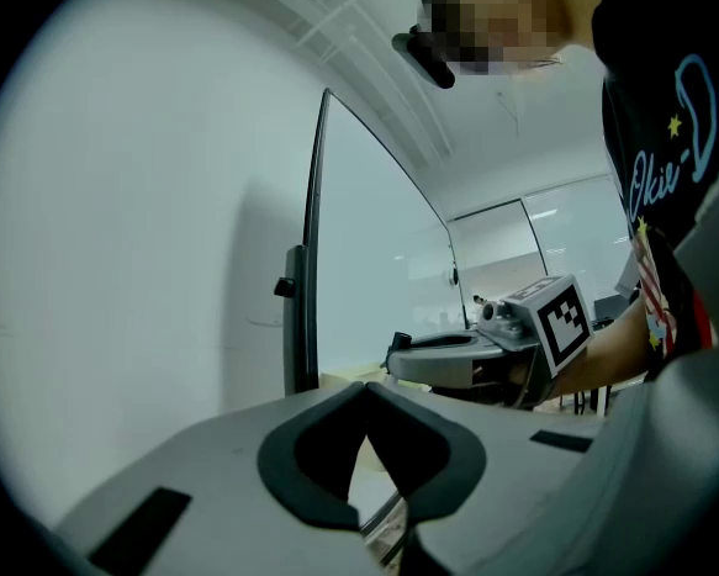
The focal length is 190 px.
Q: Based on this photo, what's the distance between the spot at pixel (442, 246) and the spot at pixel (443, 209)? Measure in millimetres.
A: 1586 millimetres
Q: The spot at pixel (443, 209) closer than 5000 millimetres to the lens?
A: yes
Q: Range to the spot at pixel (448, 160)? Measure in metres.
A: 2.15 metres
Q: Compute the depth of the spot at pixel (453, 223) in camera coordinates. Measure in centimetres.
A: 213 centimetres
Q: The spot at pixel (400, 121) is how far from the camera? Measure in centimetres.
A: 166 centimetres
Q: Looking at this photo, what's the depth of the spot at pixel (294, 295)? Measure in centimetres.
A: 22 centimetres
